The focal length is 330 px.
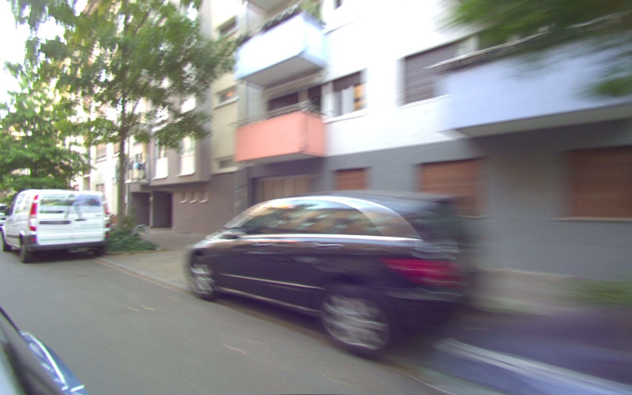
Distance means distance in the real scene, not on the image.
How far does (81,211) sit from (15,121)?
55.4 ft

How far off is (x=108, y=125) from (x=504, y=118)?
42.0 ft

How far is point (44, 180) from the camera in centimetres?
1922

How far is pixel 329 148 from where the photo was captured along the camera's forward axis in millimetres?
9911

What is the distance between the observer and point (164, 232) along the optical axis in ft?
55.1

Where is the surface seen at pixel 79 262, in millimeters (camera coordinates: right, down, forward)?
(-6273, 1745, 8877)

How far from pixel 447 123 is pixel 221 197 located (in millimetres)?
9689

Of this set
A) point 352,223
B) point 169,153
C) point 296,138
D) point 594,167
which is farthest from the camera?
point 169,153

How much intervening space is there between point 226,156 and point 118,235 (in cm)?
478

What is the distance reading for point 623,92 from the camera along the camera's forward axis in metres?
4.18

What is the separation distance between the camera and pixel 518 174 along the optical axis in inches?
261

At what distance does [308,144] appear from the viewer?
9325 millimetres

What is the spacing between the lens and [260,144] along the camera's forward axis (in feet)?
33.3

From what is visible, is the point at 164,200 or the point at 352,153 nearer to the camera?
the point at 352,153

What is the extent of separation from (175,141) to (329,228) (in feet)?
35.9

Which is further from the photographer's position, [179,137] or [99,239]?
[179,137]

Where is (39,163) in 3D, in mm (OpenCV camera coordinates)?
(-17831, -2095, 21581)

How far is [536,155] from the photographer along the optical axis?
6468 mm

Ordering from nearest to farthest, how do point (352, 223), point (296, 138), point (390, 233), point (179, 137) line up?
1. point (390, 233)
2. point (352, 223)
3. point (296, 138)
4. point (179, 137)

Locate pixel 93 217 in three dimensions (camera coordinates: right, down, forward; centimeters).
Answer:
(-600, 55, 907)

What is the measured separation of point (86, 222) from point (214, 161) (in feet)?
19.4

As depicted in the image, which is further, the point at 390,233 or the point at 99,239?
the point at 99,239

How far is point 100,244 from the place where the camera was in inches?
361
